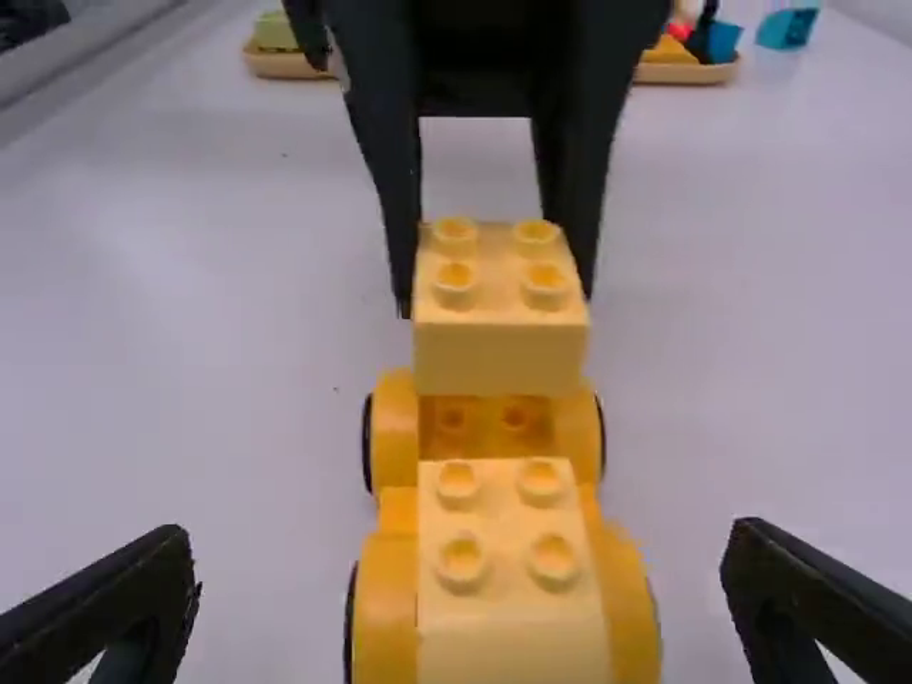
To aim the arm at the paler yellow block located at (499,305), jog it 7 millimeters right and 34 millimeters up.
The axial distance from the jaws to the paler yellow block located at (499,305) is 27 millimeters.
